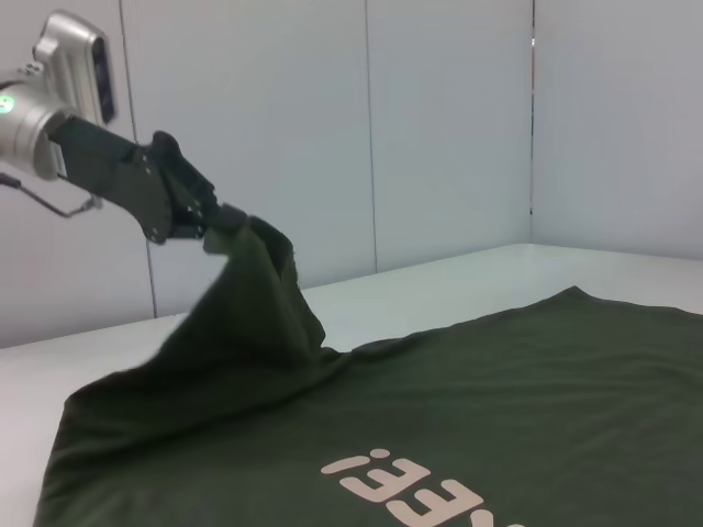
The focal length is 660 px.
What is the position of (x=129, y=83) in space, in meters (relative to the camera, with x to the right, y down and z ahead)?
(-0.295, -0.235, 0.865)

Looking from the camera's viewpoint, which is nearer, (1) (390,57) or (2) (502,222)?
(1) (390,57)

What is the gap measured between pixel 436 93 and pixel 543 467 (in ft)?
2.82

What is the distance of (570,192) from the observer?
1.27 m

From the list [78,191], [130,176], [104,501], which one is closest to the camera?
[104,501]

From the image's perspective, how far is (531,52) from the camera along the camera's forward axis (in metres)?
1.30

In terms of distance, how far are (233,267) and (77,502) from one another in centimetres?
19.3

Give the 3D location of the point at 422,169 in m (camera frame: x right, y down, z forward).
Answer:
(0.114, -0.171, 1.175)

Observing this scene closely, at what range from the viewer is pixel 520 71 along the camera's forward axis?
1289mm

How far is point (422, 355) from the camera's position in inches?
26.01

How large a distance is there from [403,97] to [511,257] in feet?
1.13

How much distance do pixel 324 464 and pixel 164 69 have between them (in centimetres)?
63.7

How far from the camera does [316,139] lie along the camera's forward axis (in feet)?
3.41

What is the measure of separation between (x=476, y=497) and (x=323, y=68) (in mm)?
784

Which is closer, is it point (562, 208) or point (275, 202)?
point (275, 202)

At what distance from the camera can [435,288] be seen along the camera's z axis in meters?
0.98

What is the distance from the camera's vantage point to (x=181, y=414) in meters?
0.50

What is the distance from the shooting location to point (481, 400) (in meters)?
0.55

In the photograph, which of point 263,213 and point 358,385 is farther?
point 263,213

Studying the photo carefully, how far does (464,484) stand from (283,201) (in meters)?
0.67

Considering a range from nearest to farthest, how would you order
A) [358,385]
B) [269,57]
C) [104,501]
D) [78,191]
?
[104,501]
[358,385]
[78,191]
[269,57]

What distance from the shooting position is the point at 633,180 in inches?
45.77

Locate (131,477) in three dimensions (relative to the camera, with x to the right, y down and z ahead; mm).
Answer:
(-148, 138, 439)
